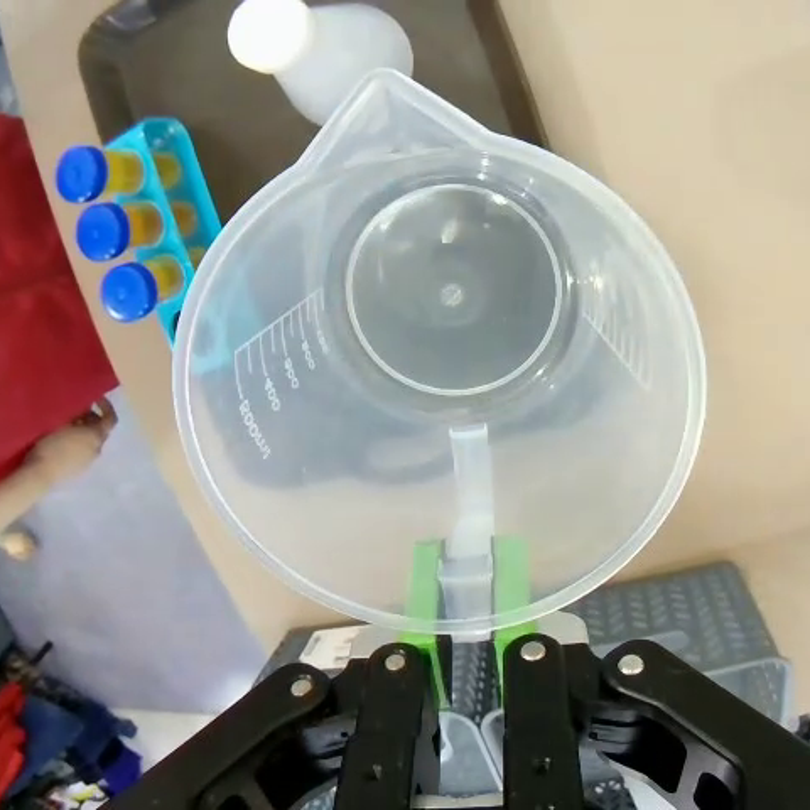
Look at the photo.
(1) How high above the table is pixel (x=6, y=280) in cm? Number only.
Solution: 2.3
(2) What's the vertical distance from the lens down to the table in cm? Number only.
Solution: 40.5
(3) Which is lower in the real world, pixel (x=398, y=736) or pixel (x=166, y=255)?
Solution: pixel (x=166, y=255)
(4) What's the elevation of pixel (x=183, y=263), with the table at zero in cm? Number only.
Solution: 6.2
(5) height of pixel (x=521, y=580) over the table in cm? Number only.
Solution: 30.2
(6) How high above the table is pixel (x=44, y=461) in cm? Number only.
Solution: 1.6
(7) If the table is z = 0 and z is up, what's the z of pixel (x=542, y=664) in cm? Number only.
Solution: 32.9
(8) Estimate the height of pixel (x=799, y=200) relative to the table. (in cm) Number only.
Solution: 0.0
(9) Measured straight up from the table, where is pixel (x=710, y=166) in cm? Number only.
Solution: 0.0
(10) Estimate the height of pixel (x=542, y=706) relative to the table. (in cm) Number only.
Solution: 34.0
